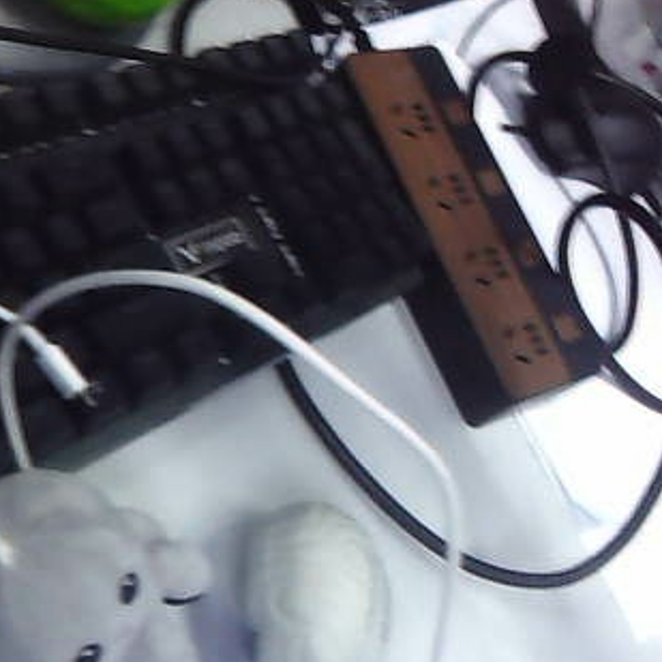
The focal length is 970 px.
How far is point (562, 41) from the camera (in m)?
0.580
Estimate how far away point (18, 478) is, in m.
0.268
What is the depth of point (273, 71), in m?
0.435
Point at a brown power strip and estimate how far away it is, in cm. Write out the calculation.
Position in the image: (474, 223)
Endpoints: (368, 55), (537, 394)
Apparent size = sqrt((537 - 368)^2 + (394 - 55)^2) = 379 px
Actual size: about 18.9 cm
Distance from the camera = focal length * actual size / apparent size = 970 * 18.9 / 379 = 48.4 cm
